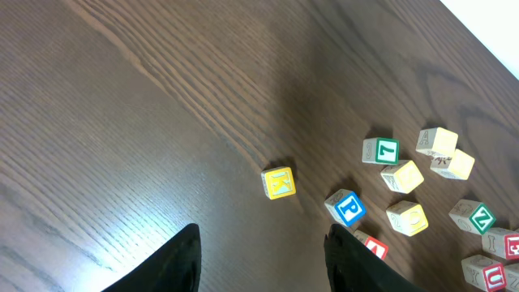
1. To crop this photo so the yellow block seen at (x=278, y=178) stays in but the cube seen at (x=408, y=219) is cut off, which side should I trim from, right or left?
right
2. Shove the yellow block seen at (x=278, y=178) away from the wooden block seen at (x=452, y=167): does it go left or right in this picture?
left
3. Which vertical edge of the picture, right or left, is nearest to the cube seen at (x=408, y=219)?
right
4. On which side should I place a label so it sits over the wooden block seen at (x=452, y=167), left or right?
right
